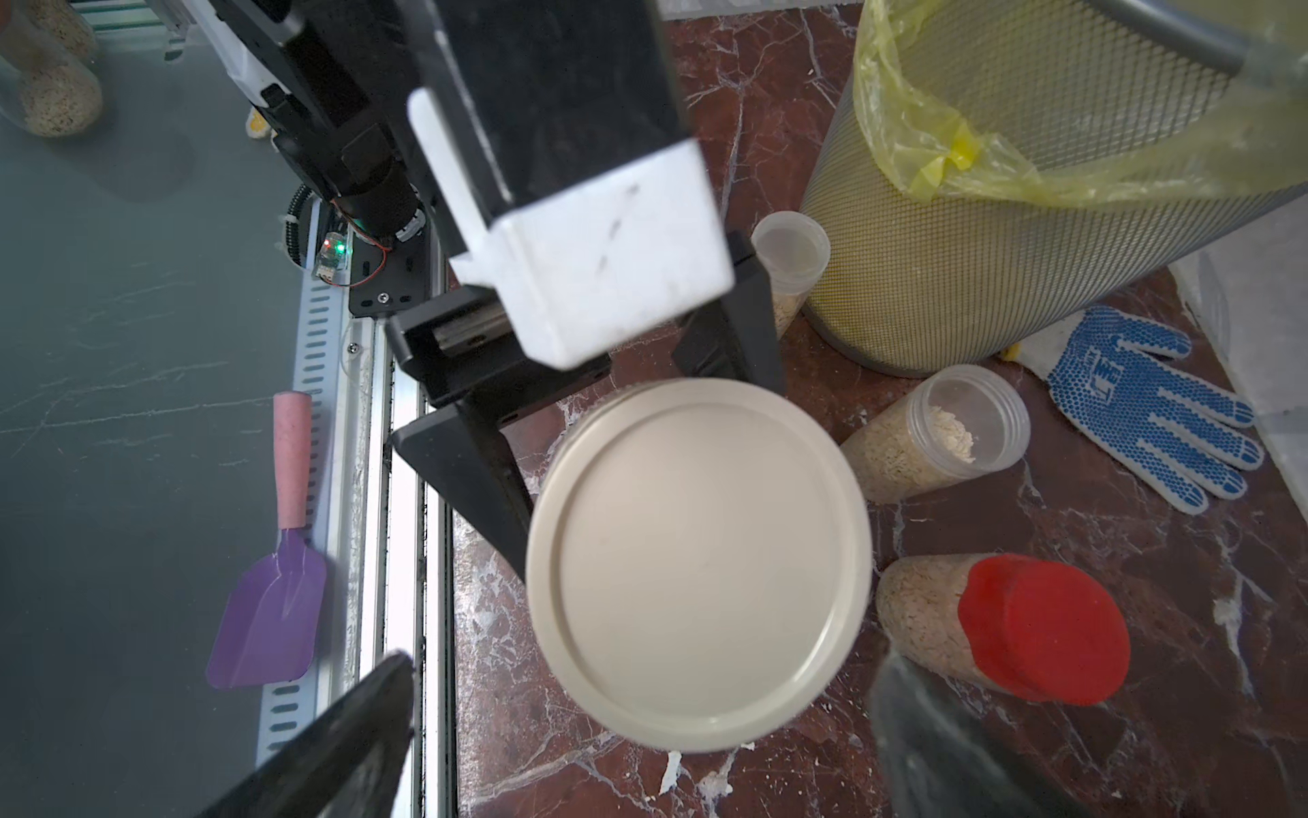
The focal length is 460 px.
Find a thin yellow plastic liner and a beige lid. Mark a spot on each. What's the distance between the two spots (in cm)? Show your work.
Thin yellow plastic liner: at (947, 163), depth ≈ 23.2 cm
Beige lid: at (702, 547), depth ≈ 10.7 cm
Difference across the image ≈ 20.4 cm
Depth difference = 23.2 - 10.7 = 12.5 cm
Distance = √(difference across the image² + depth difference²) = √(20.4² + 12.5²) = 23.9 cm
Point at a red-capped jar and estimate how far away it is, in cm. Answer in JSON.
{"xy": [1010, 623], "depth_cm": 23.8}
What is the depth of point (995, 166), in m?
0.218
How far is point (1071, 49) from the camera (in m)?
0.178
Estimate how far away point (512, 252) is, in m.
0.060
